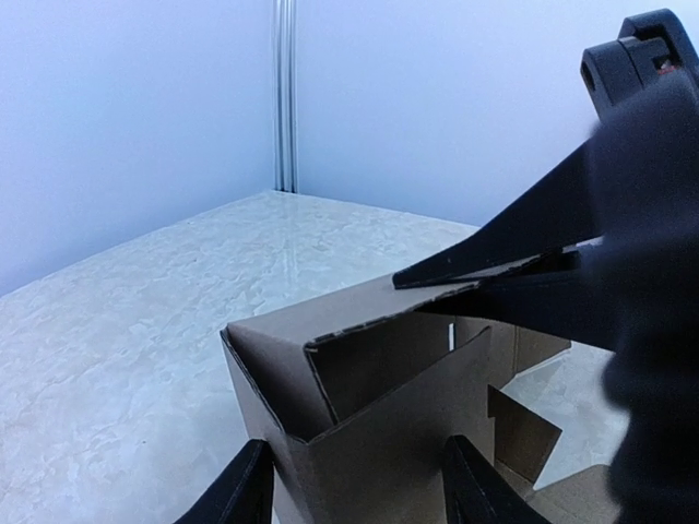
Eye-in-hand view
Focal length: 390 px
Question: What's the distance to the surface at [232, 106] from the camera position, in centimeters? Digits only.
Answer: 57.3

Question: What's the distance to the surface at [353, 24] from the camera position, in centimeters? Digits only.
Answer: 56.2

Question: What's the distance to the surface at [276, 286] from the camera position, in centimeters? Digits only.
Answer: 35.0

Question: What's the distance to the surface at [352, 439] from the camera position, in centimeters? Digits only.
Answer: 7.4

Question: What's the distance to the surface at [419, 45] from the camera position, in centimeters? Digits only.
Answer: 52.3

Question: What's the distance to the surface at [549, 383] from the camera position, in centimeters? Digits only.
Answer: 22.6

